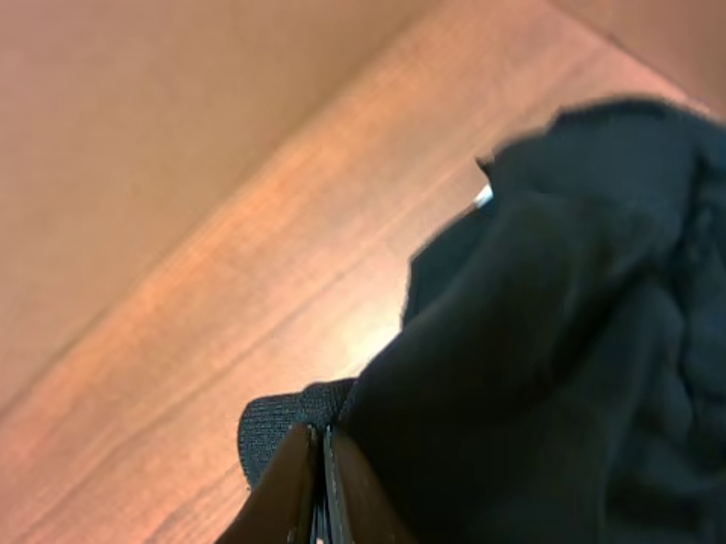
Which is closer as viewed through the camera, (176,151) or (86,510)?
(176,151)

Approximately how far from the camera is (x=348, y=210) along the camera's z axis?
1.630ft

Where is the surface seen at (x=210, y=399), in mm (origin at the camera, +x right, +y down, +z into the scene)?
(-161, 135, 505)

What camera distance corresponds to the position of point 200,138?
1.531 ft

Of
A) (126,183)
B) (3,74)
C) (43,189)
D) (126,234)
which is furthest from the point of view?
(126,234)

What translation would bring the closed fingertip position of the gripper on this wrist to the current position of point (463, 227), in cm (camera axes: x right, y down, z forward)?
(9.5, -7.3, 34.2)

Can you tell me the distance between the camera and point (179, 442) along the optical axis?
19.98 inches

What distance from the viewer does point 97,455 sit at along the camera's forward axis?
0.542 metres

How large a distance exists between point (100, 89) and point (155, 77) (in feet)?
0.146

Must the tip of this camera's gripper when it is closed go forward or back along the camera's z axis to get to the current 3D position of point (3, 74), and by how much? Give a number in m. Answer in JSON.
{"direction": "forward", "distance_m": 0.222}

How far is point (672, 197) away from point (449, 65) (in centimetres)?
23.8

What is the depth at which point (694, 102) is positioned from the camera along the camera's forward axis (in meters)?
0.412

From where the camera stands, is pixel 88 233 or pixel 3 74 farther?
pixel 88 233

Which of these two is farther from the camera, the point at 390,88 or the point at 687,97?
the point at 390,88

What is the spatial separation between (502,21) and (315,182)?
0.238 m

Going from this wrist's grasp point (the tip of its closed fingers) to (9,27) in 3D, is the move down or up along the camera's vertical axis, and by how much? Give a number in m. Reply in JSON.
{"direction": "up", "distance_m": 0.195}

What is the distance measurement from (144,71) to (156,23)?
40 mm

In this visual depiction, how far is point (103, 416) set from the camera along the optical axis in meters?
0.551

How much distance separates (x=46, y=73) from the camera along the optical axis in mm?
333

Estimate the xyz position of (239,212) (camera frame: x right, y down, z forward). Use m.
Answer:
(-0.140, -0.068, 0.545)

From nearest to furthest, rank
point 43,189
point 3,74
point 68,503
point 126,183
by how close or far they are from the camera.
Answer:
point 3,74
point 43,189
point 126,183
point 68,503

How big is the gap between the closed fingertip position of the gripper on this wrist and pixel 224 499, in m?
0.445

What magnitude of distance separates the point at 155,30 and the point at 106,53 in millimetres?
41

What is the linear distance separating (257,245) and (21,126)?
9.57 inches

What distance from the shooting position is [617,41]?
445mm

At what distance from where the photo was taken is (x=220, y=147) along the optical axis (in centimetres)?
49.2

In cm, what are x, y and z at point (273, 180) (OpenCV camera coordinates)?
(-10.1, -10.2, 53.8)
